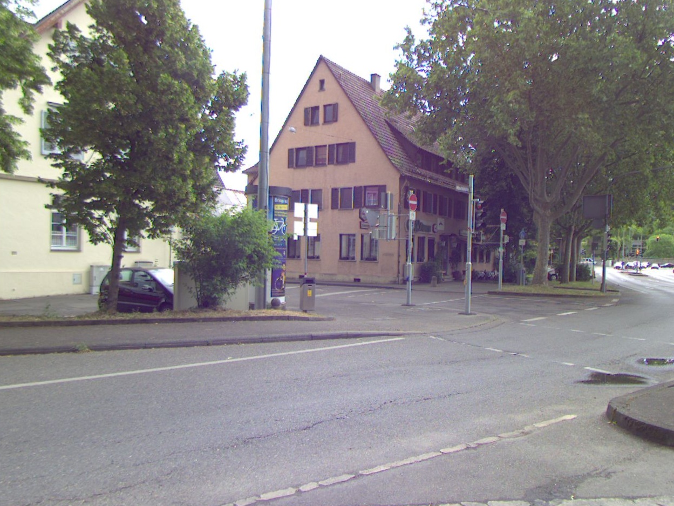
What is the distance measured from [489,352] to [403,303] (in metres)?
9.37

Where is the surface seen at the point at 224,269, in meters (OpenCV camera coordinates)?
(-2.57, 0.37, 12.14)

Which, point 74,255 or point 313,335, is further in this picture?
point 74,255

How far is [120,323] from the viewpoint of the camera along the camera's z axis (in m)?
9.82

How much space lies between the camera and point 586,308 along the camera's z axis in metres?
18.0

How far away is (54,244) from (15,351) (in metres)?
16.4

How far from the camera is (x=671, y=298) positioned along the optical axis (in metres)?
23.5

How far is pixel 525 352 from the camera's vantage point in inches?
350

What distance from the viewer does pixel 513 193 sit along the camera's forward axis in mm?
35979

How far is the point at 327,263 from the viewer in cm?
3516

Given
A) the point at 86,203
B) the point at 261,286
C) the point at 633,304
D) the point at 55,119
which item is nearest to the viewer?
the point at 86,203

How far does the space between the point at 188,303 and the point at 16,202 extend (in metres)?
13.3

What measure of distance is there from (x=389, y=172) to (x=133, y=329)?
2517cm

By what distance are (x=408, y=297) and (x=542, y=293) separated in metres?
7.70

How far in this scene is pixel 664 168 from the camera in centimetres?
3148

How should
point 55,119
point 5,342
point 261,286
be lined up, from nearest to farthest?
point 5,342
point 55,119
point 261,286

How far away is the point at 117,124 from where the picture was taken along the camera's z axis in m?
10.1

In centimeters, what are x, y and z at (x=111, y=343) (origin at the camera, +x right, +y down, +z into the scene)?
(-351, 136, 829)

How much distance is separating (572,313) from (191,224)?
11.5 meters

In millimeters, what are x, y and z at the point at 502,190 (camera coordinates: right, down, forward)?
(11217, -4009, 35931)

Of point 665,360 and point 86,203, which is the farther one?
point 86,203

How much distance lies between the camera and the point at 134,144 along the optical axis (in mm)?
11315

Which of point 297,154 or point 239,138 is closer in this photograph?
point 239,138
